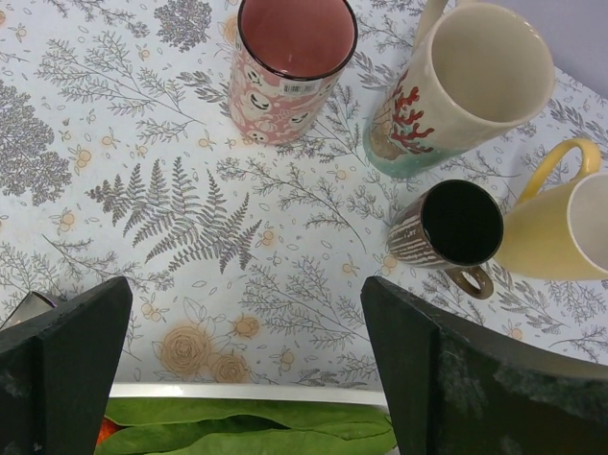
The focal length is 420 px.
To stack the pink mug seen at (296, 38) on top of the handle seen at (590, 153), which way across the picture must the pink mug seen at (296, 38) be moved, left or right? Right.
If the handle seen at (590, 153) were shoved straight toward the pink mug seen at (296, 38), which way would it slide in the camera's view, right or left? Left.
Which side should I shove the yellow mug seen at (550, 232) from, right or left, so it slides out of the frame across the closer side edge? Left.
